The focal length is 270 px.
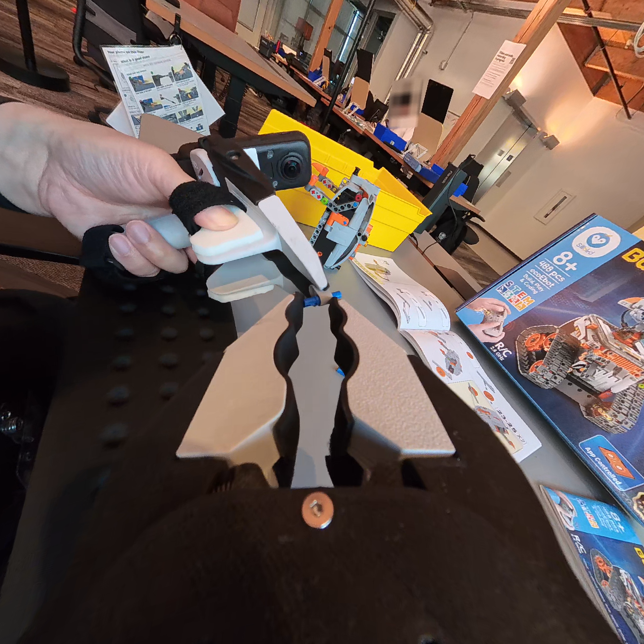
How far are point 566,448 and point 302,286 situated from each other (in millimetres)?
429

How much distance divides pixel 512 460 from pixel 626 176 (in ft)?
25.65

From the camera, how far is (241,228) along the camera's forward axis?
158mm

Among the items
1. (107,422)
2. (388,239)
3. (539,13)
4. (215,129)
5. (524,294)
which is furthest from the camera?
(539,13)

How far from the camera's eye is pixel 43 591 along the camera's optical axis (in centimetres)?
9.4

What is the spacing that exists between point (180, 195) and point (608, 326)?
0.48 meters

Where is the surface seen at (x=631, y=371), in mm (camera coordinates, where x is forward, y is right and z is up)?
(313, 358, -58)

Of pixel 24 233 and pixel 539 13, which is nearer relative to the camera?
pixel 24 233

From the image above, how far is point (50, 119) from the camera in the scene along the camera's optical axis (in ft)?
0.51

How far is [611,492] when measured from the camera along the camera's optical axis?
0.30m

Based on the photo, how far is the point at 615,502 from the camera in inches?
12.77

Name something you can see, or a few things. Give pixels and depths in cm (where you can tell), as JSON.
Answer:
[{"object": "open instruction booklet", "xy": [429, 325], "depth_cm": 40.2}, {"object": "blue pin", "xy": [310, 302], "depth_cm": 14.9}, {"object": "grey table", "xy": [314, 400], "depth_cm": 22.6}, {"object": "blue kit box", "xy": [565, 347], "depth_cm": 35.2}, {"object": "yellow bin", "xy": [382, 195]}]

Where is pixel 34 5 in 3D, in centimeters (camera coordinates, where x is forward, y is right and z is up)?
(269.9, -287.3, 315.8)

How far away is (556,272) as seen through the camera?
0.38 m

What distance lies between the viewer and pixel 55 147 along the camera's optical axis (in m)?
0.15

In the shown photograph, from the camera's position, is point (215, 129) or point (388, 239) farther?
point (215, 129)

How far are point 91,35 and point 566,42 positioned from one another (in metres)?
6.83

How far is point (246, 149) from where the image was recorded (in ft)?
0.73
